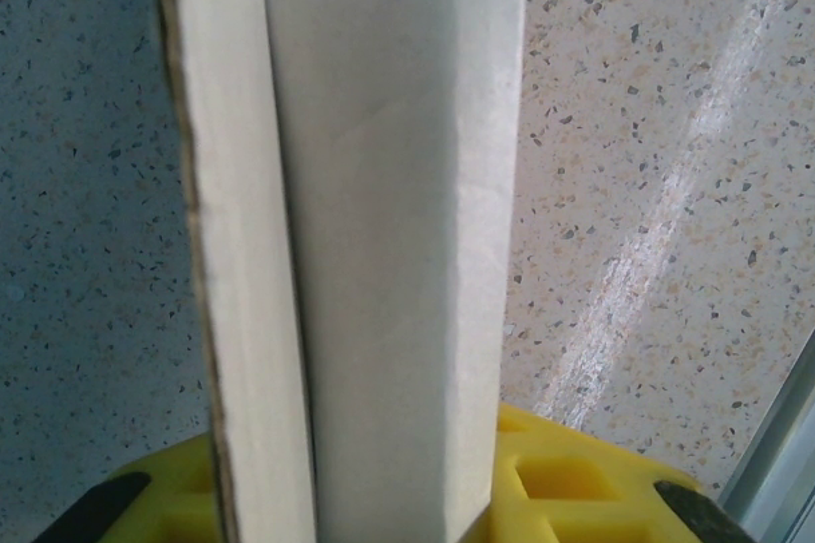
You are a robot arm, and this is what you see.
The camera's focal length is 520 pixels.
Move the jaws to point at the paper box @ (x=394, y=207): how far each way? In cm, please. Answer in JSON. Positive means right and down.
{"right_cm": -0.1, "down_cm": -5.3}
